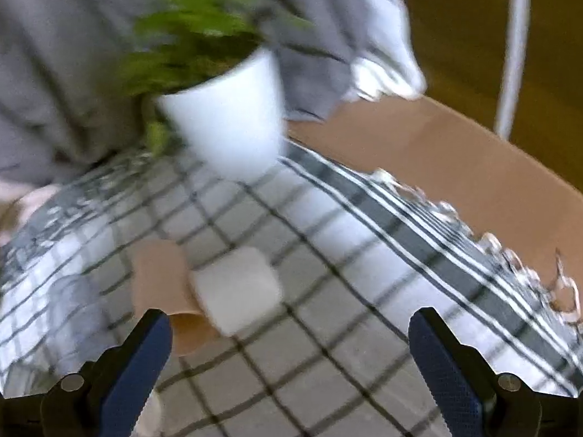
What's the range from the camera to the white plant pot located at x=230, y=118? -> 0.351 m.
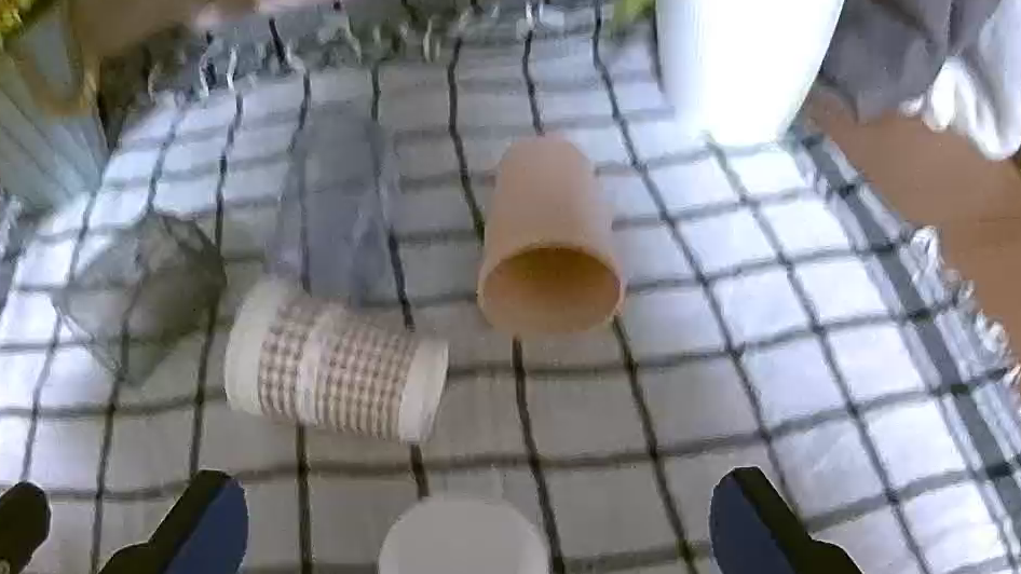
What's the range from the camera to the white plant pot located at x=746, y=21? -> 0.373 m.
